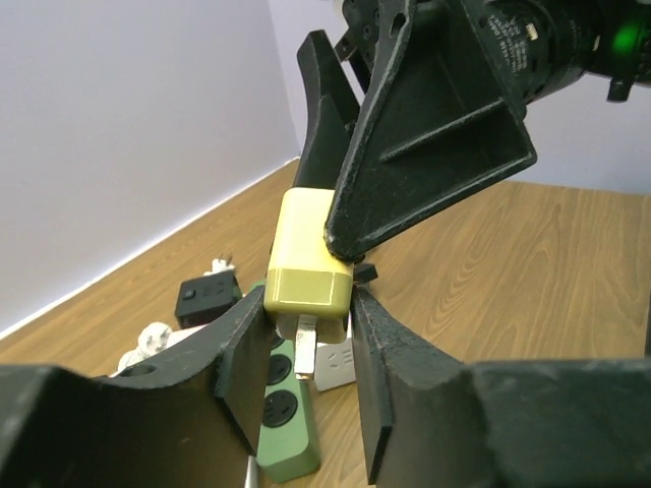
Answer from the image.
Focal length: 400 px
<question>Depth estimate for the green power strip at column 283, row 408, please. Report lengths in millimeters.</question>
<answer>344 mm</answer>
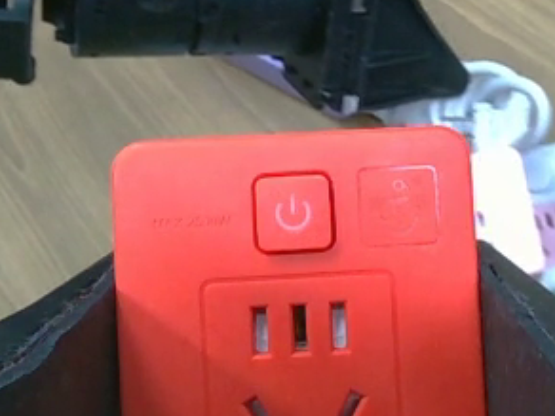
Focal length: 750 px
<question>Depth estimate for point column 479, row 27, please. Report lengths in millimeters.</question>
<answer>481 mm</answer>
